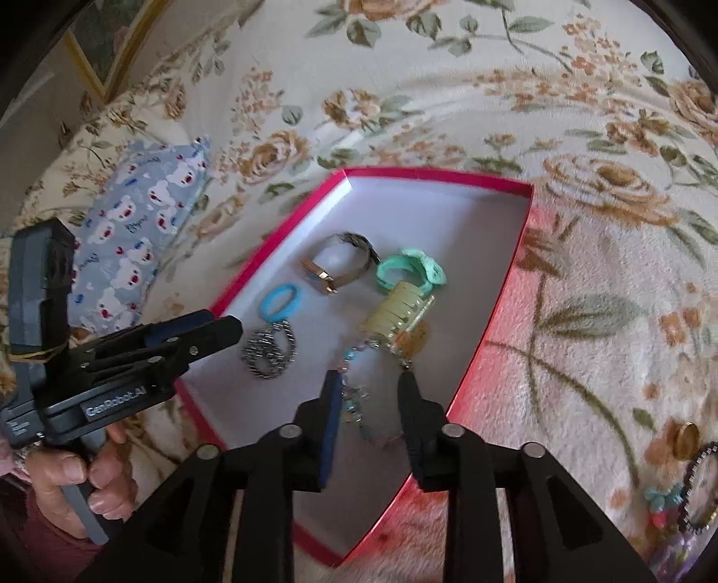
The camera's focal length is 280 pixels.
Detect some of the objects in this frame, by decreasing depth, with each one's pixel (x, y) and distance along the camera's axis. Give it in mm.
1. blue hair tie: [283, 313], 226 mm
2. red white box tray: [472, 224], 209 mm
3. mint green hair scrunchie: [415, 262], 191 mm
4. yellow hair claw clip: [404, 306], 157 mm

